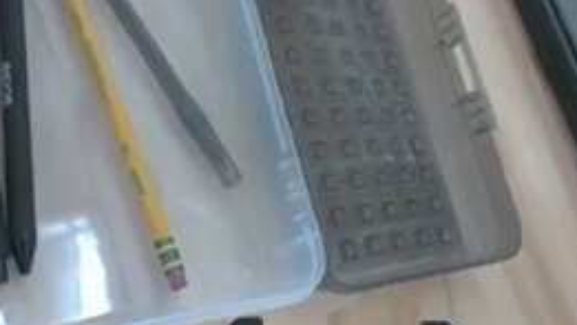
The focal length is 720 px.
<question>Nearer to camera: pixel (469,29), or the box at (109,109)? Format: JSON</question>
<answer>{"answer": "box at (109,109)"}</answer>
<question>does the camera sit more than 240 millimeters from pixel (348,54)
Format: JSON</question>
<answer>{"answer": true}</answer>
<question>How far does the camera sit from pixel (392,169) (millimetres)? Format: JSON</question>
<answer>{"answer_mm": 375}</answer>
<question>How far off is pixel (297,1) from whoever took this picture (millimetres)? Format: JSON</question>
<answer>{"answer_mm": 382}</answer>
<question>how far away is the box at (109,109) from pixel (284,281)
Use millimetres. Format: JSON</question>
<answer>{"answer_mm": 99}</answer>
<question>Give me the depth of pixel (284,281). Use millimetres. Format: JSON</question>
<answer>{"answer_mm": 285}</answer>
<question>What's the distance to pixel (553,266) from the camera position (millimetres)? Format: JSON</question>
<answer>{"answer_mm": 428}</answer>
